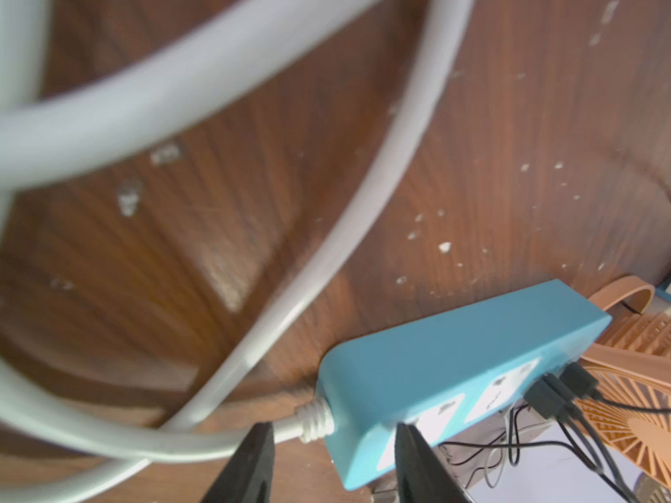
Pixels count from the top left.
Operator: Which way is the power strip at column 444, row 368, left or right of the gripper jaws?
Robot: right
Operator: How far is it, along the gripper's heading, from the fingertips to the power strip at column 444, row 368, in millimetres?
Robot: 19
